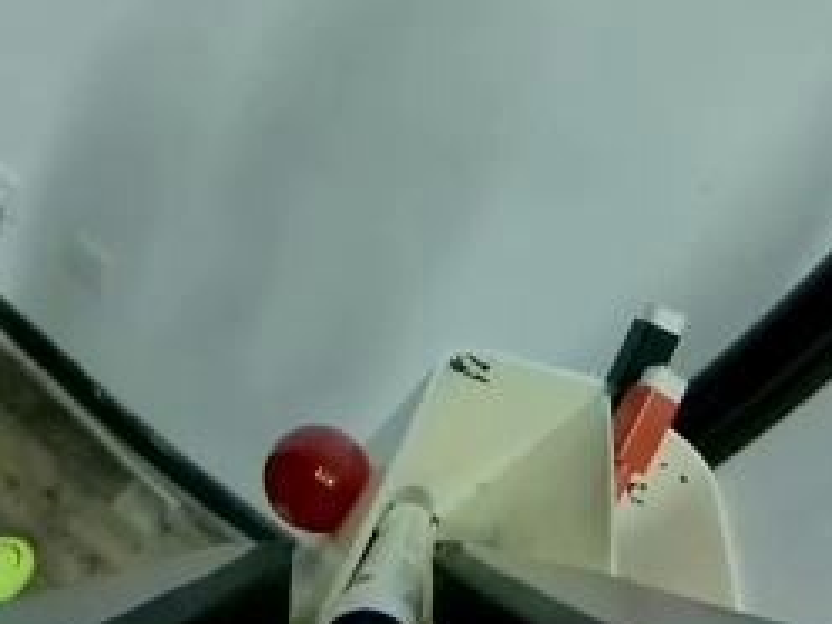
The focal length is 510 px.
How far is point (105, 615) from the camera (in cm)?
6.3
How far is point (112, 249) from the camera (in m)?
0.819
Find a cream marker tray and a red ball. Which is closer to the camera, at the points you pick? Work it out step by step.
Cream marker tray: at (555, 444), depth ≈ 16.3 cm
Red ball: at (317, 478), depth ≈ 13.4 cm
Comparison: 13.4 < 16.3
Closer to the camera: red ball
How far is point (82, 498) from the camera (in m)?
0.818
